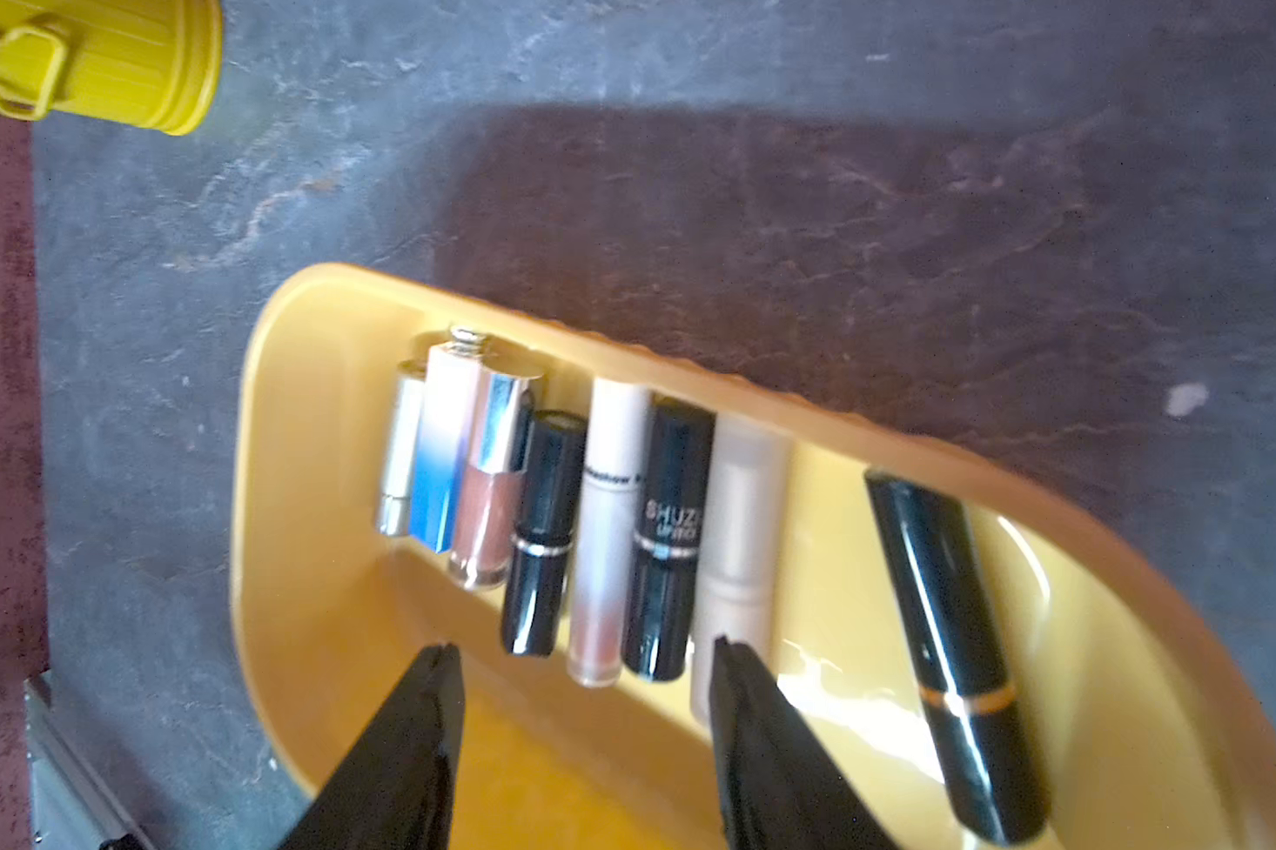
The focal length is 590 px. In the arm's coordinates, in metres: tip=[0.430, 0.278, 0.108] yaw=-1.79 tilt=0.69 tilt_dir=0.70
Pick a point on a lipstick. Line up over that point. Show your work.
Lipstick: pixel (965, 684)
Going straight down, the gripper lands at: (732, 536)
Error right in the picture ≈ 0.053 m
Error up in the picture ≈ -0.021 m
Picture right, in the arm's axes = (cos(yaw), sin(yaw)) = (cos(-1.79), sin(-1.79)) = (-0.217, -0.976)
Picture up, in the arm's axes = (-sin(yaw), cos(yaw)) = (0.976, -0.217)
Move = error right × picture right + error up × picture up = 0.053 × (-0.217, -0.976) + (-0.021) × (0.976, -0.217) = (-0.032, -0.047) m
Target = tip + move = (0.430, 0.278) + (-0.032, -0.047) = (0.398, 0.231) m
Distance to move = √((-0.032)² + (-0.047)²) = 0.057 m
Lined up already (within 0.02 m)? 0.057 ≥ 0.02, so no
